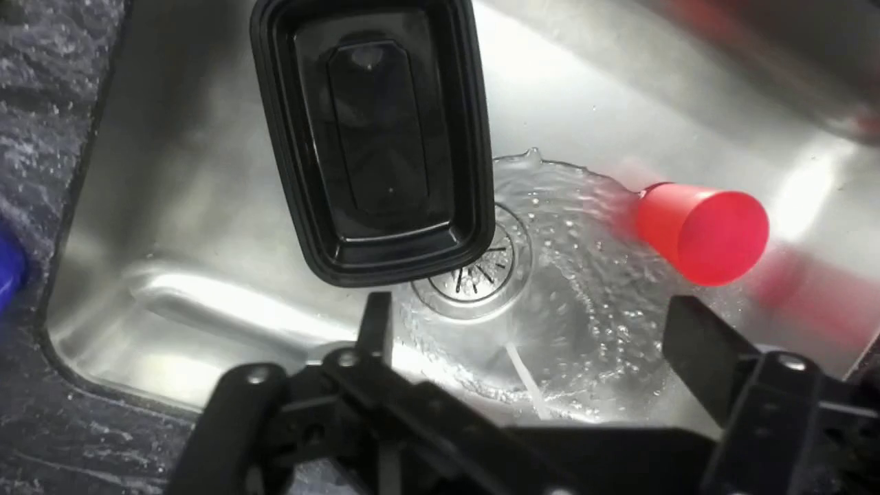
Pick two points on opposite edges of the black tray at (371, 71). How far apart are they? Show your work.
True size ≈ 15.2 cm
Edges: (274, 149), (487, 118)
Size in the image = sqrt((487 - 274)^2 + (149 - 118)^2) = 215 px
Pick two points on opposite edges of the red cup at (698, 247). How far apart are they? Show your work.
True size ≈ 7.3 cm
Edges: (694, 283), (707, 189)
Size in the image = sqrt((707 - 694)^2 + (283 - 189)^2) = 95 px
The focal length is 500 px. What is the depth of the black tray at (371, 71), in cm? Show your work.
Distance = focal length * true size / size in the image = 500 * 15.2 / 215 = 35.3 cm
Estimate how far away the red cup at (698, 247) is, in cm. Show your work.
Distance = focal length * true size / size in the image = 500 * 7.3 / 95 = 38.4 cm
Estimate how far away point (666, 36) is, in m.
0.403
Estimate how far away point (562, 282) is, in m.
0.476
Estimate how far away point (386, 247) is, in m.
0.414
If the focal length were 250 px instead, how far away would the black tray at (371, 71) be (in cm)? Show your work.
Distance = focal length * true size / size in the image = 250 * 15.2 / 215 = 17.7 cm
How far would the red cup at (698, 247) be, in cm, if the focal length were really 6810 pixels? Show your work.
Distance = focal length * true size / size in the image = 6810 * 7.3 / 95 = 523.3 cm
